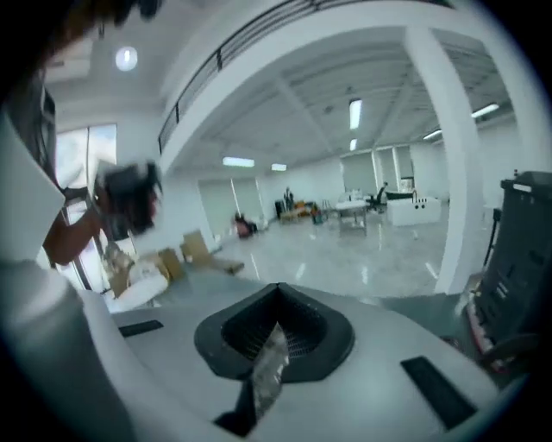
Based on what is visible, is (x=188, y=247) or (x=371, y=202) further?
(x=371, y=202)

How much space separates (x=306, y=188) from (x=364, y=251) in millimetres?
4879

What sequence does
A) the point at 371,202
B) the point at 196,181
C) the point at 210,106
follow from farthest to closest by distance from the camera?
the point at 371,202 → the point at 196,181 → the point at 210,106

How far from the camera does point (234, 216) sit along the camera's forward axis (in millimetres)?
5554

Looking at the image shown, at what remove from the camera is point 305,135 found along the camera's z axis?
3.144 metres

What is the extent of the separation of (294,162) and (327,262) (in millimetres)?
5020

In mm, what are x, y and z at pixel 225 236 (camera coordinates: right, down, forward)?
(-2109, 671, 5063)

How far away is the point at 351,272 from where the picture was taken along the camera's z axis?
6.573 feet

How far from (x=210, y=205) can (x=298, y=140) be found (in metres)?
3.781

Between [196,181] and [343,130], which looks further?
[196,181]

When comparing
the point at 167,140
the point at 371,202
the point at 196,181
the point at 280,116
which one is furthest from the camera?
the point at 371,202

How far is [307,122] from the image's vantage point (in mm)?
2484

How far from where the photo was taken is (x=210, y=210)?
4.565 meters

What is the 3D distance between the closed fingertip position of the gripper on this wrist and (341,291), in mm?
2091

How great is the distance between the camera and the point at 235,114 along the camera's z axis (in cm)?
187.3

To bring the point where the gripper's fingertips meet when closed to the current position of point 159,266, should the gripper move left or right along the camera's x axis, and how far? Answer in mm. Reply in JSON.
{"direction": "left", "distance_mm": 1910}

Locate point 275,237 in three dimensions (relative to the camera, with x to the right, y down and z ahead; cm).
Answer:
(-6.1, 59.9, 444.7)

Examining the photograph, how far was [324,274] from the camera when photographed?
2140 mm

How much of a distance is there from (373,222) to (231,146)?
5124 mm

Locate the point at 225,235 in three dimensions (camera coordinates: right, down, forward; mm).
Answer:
(-2121, 604, 5094)

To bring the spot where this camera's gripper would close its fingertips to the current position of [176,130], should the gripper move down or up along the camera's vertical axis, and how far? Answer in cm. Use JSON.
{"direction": "up", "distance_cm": 189.7}

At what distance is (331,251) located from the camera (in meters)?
2.842

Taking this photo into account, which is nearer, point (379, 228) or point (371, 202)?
point (379, 228)

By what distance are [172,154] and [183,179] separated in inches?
57.02

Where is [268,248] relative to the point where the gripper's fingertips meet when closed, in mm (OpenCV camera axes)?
(-244, 750, 3603)

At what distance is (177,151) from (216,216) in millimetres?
2922

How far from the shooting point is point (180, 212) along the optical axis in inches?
139.91
